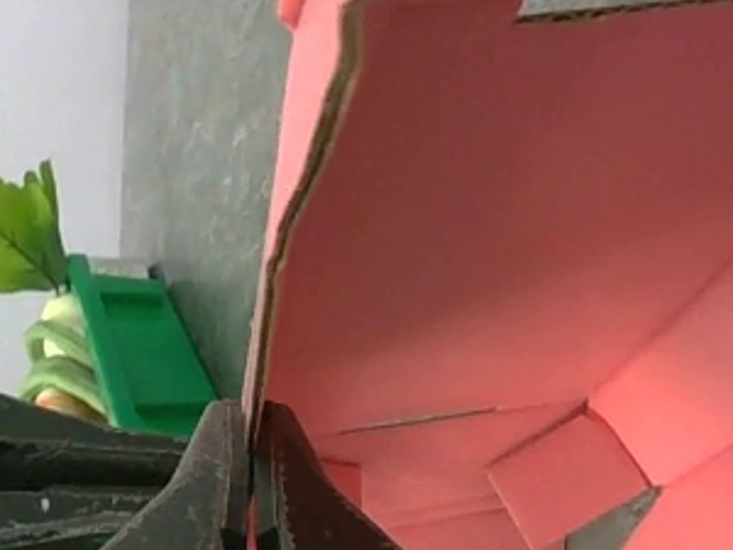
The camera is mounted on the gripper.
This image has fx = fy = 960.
Find the depth of the spot at (64, 147).
[A] 365 mm
[B] 795 mm
B
I'd like the distance from the camera to the spot at (191, 287).
[A] 2569 mm
[B] 5600 mm
[C] 541 mm
[D] 1179 mm
C
If I'm looking through this camera, how far away is the spot at (250, 279)?
[A] 444 mm
[B] 958 mm
A
How far into the scene is the spot at (194, 52), counting from the camera?
[A] 293 mm
[B] 556 mm
B
